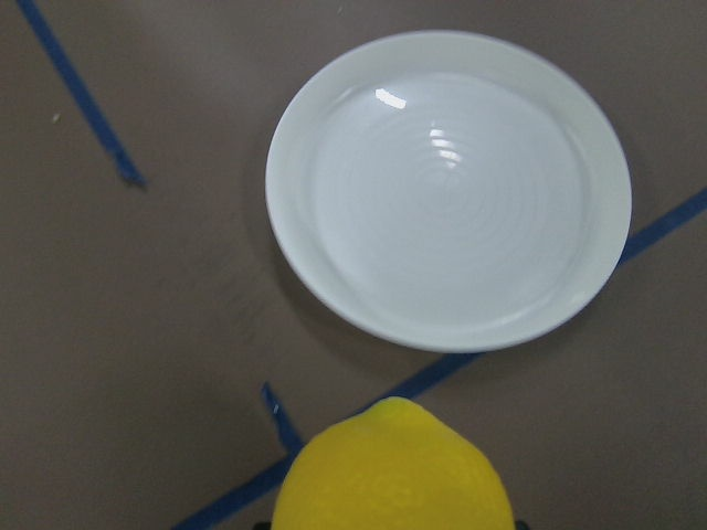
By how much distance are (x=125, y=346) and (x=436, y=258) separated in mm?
162

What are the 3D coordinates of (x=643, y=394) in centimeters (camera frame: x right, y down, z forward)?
(13.9, 6.1, 24.7)

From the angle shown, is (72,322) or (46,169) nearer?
(72,322)

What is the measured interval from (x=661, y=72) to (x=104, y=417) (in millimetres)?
356

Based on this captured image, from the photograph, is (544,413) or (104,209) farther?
(104,209)

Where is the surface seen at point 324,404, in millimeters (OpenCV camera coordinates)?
(-14, 66, 246)

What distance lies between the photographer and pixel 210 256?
26.8 centimetres

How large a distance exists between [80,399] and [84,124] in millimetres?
153

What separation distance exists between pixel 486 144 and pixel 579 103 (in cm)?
5.2

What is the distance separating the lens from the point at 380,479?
131mm

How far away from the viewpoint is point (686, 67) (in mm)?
299

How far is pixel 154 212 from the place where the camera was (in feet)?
0.90

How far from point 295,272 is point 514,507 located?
0.498 ft

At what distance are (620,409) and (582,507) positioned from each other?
1.93 inches

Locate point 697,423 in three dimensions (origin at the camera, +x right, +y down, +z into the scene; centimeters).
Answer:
(16.3, 7.4, 24.3)

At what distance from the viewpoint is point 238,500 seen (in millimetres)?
235

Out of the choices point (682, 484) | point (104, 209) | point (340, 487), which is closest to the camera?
point (340, 487)

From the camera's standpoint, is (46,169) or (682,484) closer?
(682,484)

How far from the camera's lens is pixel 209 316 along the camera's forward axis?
0.850ft

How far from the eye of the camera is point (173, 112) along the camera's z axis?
0.29 metres

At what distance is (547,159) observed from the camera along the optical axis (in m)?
0.28

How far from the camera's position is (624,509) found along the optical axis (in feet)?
0.76

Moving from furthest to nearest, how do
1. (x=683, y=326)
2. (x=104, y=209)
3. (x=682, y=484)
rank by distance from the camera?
(x=104, y=209) > (x=683, y=326) > (x=682, y=484)
